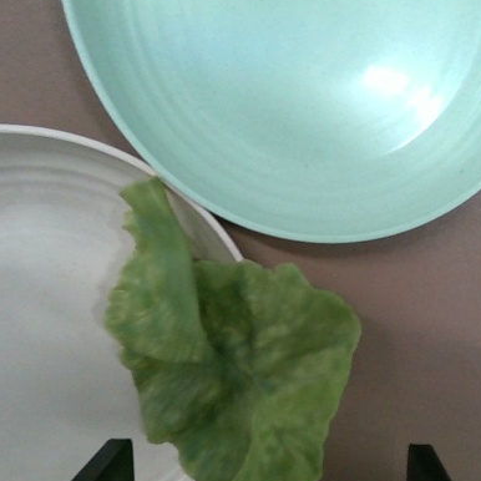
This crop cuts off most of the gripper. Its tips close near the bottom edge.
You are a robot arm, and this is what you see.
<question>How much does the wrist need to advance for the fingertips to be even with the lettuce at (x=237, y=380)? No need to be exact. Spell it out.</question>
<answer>five centimetres</answer>
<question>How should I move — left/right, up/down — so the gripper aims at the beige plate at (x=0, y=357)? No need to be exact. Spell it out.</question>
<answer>left: twelve centimetres, up: three centimetres</answer>
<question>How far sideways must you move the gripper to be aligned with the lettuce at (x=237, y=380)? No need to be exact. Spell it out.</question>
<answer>left: two centimetres</answer>
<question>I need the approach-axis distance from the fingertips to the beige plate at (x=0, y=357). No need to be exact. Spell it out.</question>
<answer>five centimetres</answer>
